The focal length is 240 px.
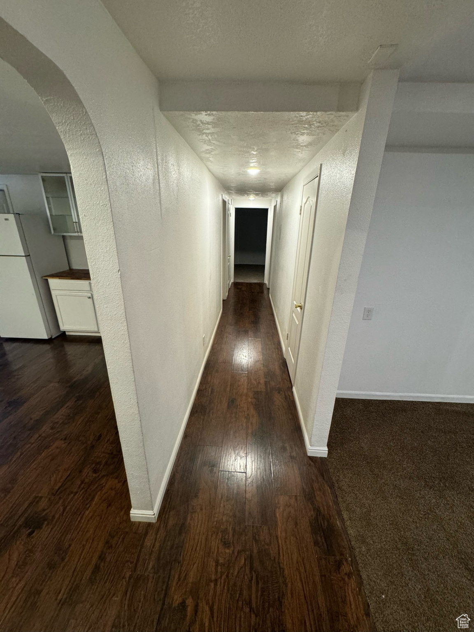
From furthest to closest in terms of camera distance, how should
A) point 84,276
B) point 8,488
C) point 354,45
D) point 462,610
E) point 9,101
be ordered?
point 84,276, point 8,488, point 9,101, point 462,610, point 354,45

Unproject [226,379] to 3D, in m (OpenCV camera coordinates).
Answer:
(-0.12, 0.70, 2.65)

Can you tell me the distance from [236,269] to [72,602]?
8.63 m

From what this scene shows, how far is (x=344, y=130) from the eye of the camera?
4.39ft

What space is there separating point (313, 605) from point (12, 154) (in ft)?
13.4

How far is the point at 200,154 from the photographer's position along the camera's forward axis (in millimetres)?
2023

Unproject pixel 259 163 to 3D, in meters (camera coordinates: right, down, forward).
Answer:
(0.21, -1.44, 2.28)

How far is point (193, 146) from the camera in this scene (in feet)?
5.91

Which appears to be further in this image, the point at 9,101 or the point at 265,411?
the point at 265,411

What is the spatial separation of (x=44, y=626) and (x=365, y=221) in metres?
2.35

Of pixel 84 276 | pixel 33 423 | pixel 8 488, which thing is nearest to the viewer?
pixel 8 488

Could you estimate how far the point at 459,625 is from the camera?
1050mm

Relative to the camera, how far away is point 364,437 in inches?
78.5

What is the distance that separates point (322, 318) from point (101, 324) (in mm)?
1299

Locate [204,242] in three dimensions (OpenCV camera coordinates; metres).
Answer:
(-0.35, -0.79, 2.60)

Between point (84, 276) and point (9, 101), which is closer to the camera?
point (9, 101)

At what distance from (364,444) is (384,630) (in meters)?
1.03

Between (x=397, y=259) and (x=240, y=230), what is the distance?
836 cm

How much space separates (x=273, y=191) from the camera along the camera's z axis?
14.5 feet

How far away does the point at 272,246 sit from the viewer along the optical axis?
5.66m

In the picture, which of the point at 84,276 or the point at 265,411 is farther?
the point at 84,276

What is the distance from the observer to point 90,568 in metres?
1.20

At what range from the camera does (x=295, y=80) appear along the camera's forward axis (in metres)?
1.13
